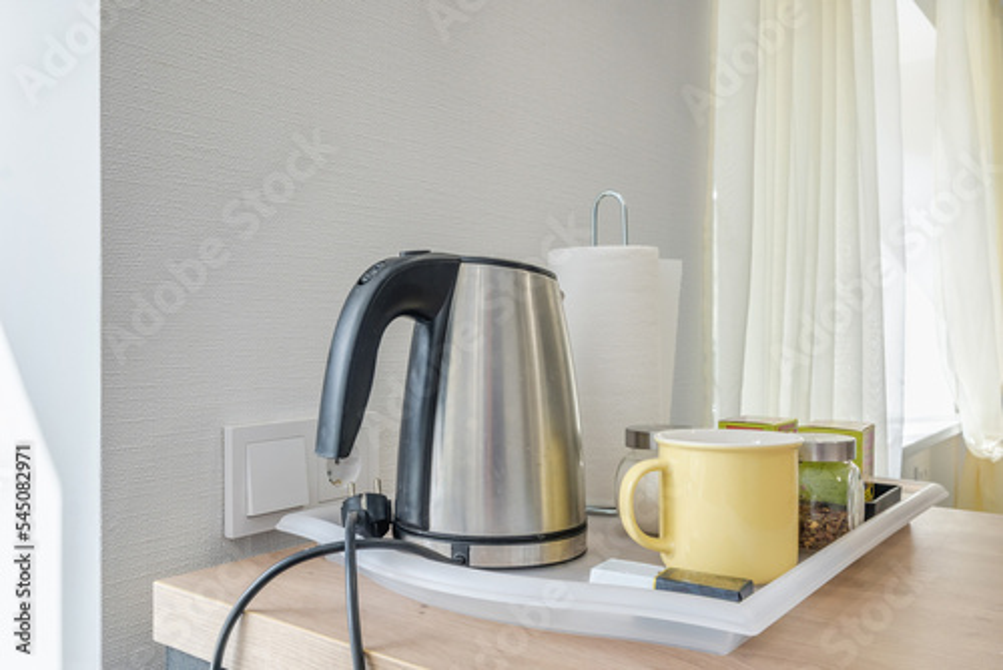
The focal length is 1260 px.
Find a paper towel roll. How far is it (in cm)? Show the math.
Pixel: (616, 348)
Endpoints: (610, 506), (618, 247)
Apparent size = sqrt((618 - 610)^2 + (506 - 247)^2) = 259 px
Real size ≈ 22.7 cm
Distance = focal length * real size / apparent size = 1260 * 22.7 / 259 = 110.4 cm
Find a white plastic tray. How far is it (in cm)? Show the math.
Pixel: (616, 602)
Endpoints: (285, 530), (941, 494)
Apparent size = sqrt((941 - 285)^2 + (530 - 494)^2) = 657 px
Real size ≈ 41.2 cm
Distance = focal length * real size / apparent size = 1260 * 41.2 / 657 = 79.0 cm
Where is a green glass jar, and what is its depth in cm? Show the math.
Pixel: (827, 490)
Endpoints: (823, 548), (831, 434)
Apparent size = sqrt((831 - 823)^2 + (548 - 434)^2) = 114 px
Real size ≈ 8.5 cm
Distance = focal length * real size / apparent size = 1260 * 8.5 / 114 = 93.9 cm
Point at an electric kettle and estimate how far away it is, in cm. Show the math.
Pixel: (470, 408)
Endpoints: (410, 251), (530, 564)
Apparent size = sqrt((530 - 410)^2 + (564 - 251)^2) = 335 px
Real size ≈ 23.4 cm
Distance = focal length * real size / apparent size = 1260 * 23.4 / 335 = 88.0 cm
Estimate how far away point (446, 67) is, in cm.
116.9
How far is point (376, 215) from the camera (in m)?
1.089
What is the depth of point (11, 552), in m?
0.922
